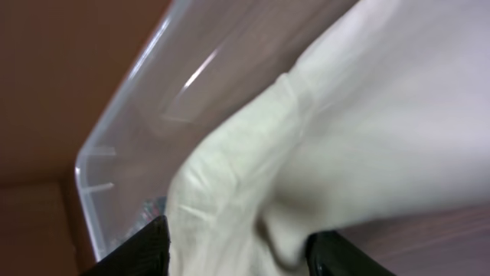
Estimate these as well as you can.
Q1. The garment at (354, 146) — how far ahead of the fingertips along the approach axis?
A1. Approximately 9.3cm.

Q2. Which way should I jog the tool to line it up with the garment, left or right?
A2. Right, I think.

